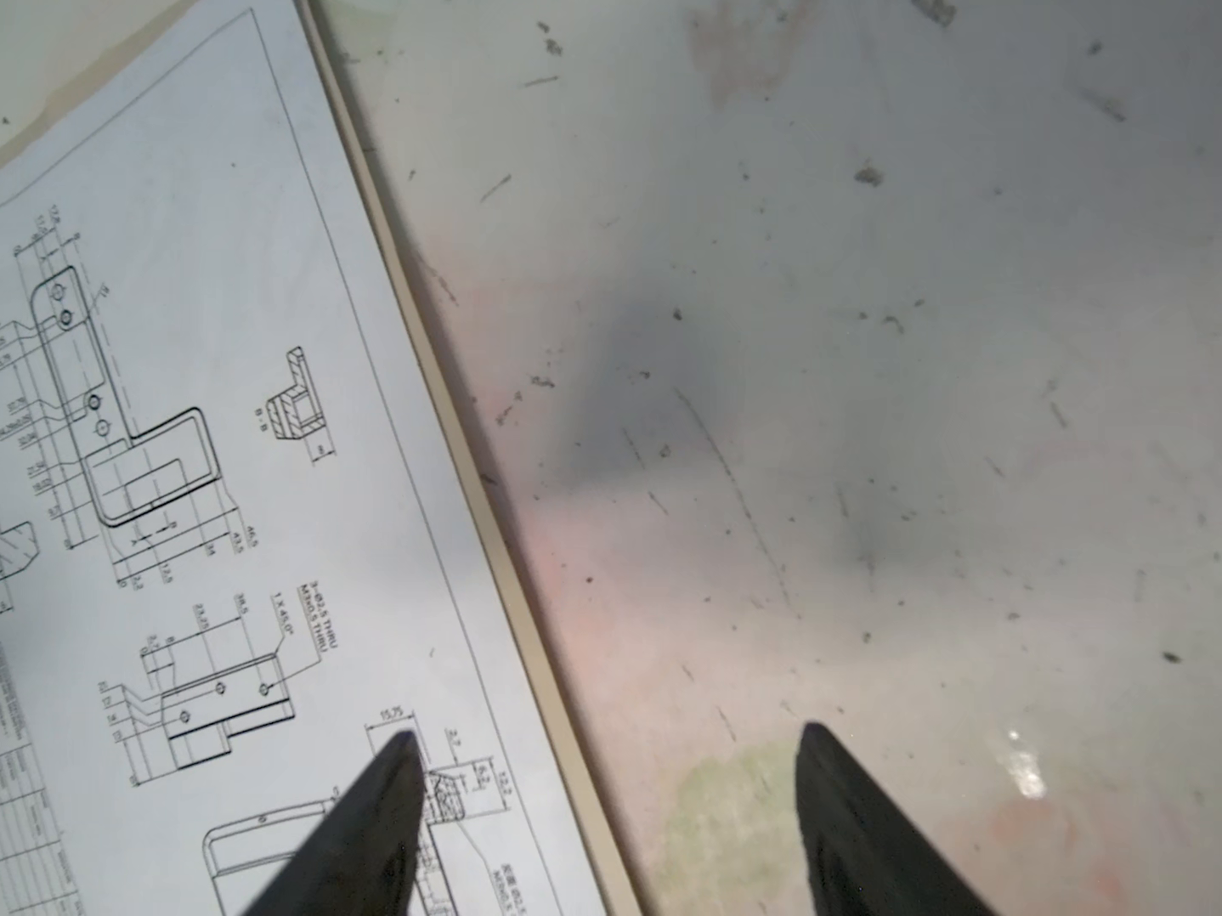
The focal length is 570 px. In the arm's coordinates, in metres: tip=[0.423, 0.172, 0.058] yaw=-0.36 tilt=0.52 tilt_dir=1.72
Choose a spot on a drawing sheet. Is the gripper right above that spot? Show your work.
Drawing sheet: pixel (170, 426)
Where the gripper would land: (642, 655)
Error right in the image ≈ -0.135 m
Error up in the image ≈ 0.050 m
Image right, in the arm's axes = (cos(yaw), sin(yaw)) = (cos(-0.36), sin(-0.36)) = (0.936, -0.352)
Image up, in the arm's axes = (-sin(yaw), cos(yaw)) = (0.352, 0.936)
Move = error right × image right + error up × image up = -0.135 × (0.936, -0.352) + 0.050 × (0.352, 0.936) = (-0.109, 0.094) m
Target = tip + move = (0.423, 0.172) + (-0.109, 0.094) = (0.314, 0.266) m
Distance to move = √((-0.109)² + 0.094²) = 0.144 m
Lined up (within 0.02 m)? 0.144 ≥ 0.02, so no
